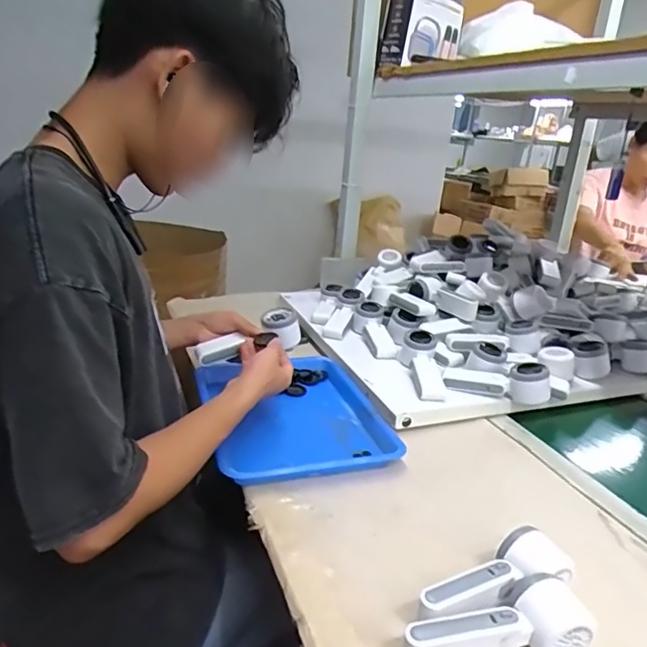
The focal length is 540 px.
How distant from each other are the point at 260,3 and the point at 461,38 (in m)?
0.85

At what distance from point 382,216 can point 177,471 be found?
2466mm

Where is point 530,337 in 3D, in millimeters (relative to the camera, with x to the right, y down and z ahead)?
(381, 26, 995)

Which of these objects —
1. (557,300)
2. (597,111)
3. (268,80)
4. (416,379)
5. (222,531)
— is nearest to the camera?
(268,80)

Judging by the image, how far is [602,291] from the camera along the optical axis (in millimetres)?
1201

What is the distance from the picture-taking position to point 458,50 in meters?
1.26

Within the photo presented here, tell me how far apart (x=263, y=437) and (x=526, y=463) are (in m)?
0.36

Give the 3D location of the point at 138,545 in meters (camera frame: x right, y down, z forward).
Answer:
(-0.239, 0.288, 0.701)

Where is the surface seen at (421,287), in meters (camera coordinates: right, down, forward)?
(0.205, -0.075, 1.127)

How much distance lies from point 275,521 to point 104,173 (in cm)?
44.6

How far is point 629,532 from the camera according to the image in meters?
0.62

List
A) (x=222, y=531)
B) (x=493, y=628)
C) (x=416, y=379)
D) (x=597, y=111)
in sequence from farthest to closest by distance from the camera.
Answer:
1. (x=597, y=111)
2. (x=416, y=379)
3. (x=222, y=531)
4. (x=493, y=628)

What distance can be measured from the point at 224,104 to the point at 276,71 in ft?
0.24

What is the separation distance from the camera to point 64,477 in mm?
470

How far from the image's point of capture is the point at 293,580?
542 millimetres

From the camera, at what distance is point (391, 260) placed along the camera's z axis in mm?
1305

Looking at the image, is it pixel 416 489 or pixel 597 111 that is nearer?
pixel 416 489

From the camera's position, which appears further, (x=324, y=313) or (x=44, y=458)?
(x=324, y=313)

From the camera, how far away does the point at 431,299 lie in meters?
1.10

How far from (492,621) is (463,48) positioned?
1217mm

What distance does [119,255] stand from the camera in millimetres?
546

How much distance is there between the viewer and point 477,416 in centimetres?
85.6
